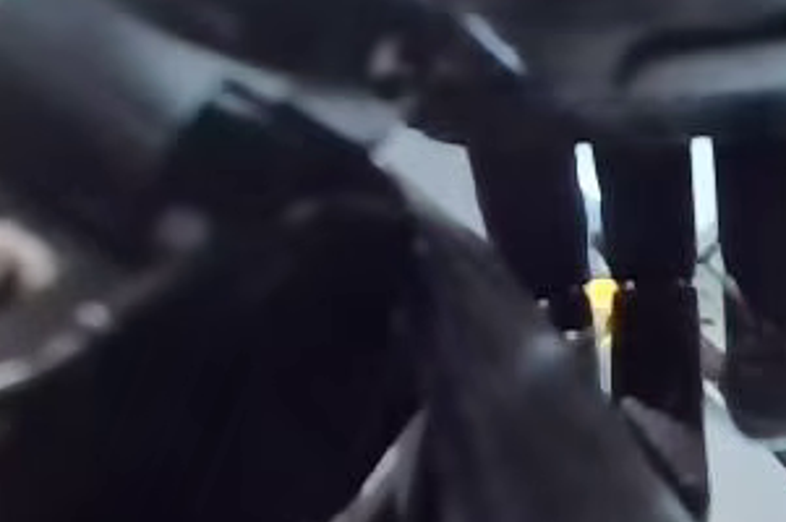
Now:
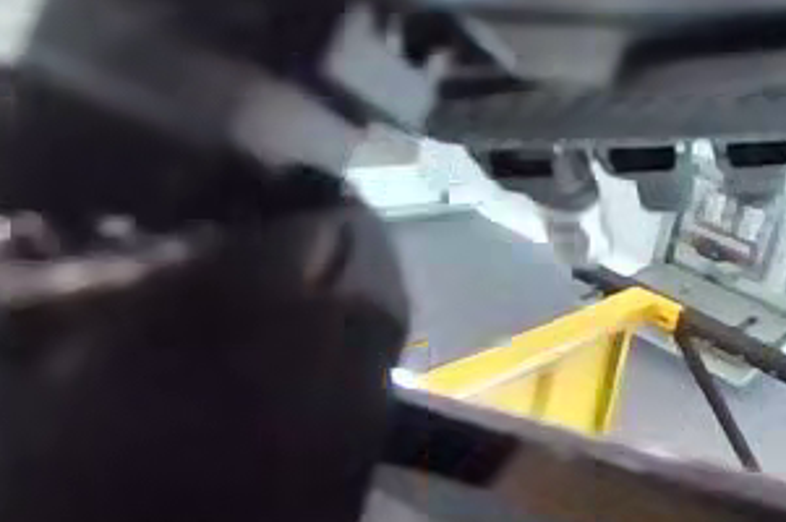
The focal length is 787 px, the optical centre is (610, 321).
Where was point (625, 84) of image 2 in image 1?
on the gripper
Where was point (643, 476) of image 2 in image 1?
moved
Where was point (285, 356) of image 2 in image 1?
moved
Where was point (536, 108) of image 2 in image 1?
on the gripper
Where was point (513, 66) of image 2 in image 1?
on the gripper
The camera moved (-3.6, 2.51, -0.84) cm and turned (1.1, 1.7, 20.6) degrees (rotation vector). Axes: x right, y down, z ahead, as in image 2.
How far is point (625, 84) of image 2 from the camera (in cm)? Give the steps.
Match in image 1: it moves with the camera, so can't triangulate
Depth ~ 7.3 cm
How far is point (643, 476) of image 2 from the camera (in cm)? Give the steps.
Match in image 1: it moved, so can't triangulate
Depth ~ 8.4 cm
